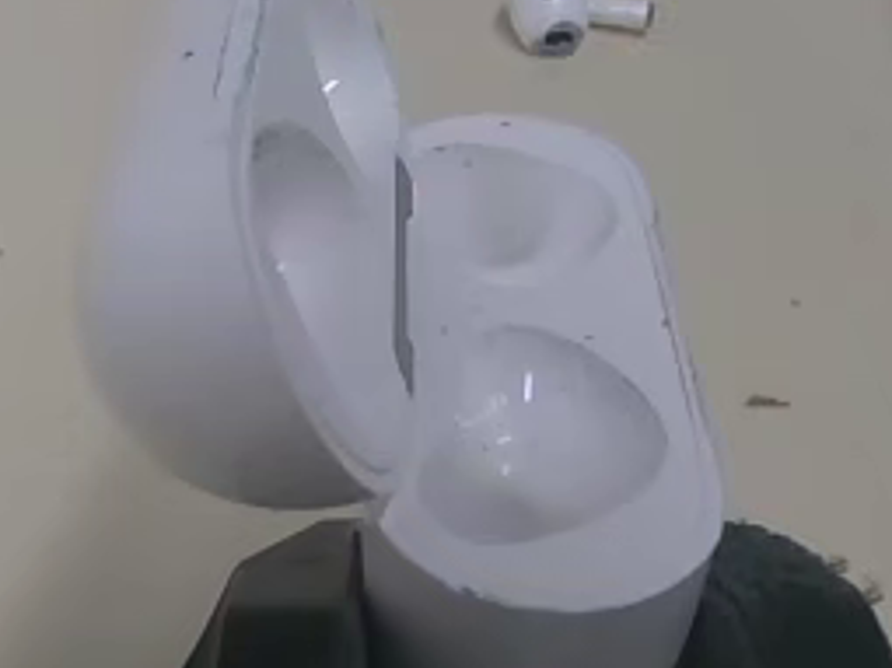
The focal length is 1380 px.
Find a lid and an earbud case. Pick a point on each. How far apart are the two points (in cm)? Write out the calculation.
Lid: at (239, 281), depth ~ 6.8 cm
Earbud case: at (365, 253), depth ~ 9.0 cm
Offset in the image plane ~ 0.7 cm
Depth offset = 9.0 - 6.8 = 2.2 cm
Straight-line distance = sqrt(offset in the image plane**2 + depth offset**2) = sqrt(0.7**2 + 2.2**2) = 2.3 cm
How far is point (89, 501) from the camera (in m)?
0.180
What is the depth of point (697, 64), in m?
0.254
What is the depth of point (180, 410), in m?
0.073
